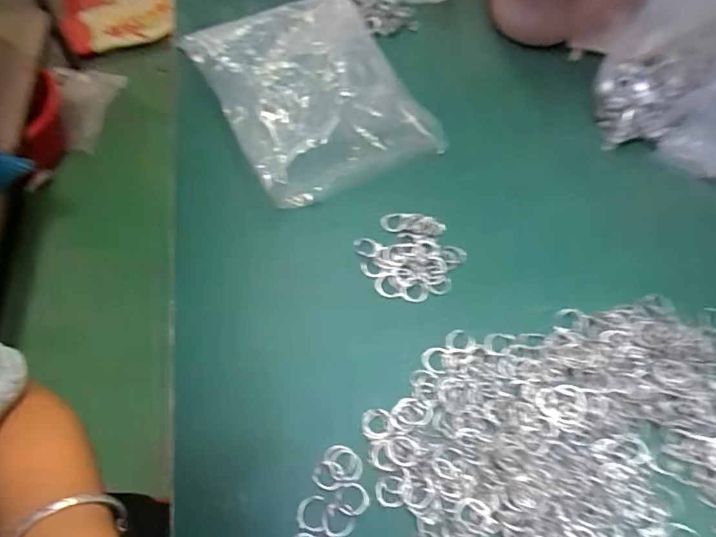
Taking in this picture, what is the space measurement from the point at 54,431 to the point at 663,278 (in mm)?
506

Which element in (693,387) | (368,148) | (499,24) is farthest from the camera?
(499,24)

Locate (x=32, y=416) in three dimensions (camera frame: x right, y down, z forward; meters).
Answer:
(-0.218, 0.099, 0.298)

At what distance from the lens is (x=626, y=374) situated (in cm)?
36.4

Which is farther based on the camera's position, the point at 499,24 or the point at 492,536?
the point at 499,24

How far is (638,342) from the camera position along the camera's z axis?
0.375m

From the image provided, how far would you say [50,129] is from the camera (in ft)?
4.319

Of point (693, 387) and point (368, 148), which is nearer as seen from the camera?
point (693, 387)

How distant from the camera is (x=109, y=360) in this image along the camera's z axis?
44.96 inches

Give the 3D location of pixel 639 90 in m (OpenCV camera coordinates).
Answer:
(0.285, -0.177, 0.510)

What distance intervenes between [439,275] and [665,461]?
8.48 inches

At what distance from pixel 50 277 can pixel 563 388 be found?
1.170 metres

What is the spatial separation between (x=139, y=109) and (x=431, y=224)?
152.9 cm

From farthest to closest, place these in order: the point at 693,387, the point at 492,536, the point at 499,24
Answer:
the point at 499,24 > the point at 693,387 > the point at 492,536

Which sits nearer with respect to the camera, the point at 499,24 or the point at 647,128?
the point at 647,128

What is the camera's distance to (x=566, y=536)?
0.292m

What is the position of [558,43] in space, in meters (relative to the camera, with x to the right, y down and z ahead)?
(0.235, -0.260, 0.595)

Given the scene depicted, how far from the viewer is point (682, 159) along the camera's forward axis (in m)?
0.485

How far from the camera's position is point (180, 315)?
0.484 m

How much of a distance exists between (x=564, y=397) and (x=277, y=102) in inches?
14.11

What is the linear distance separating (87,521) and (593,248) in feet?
1.491

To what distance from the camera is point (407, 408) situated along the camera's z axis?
34.1cm

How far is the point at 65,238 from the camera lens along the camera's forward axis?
1.172 m
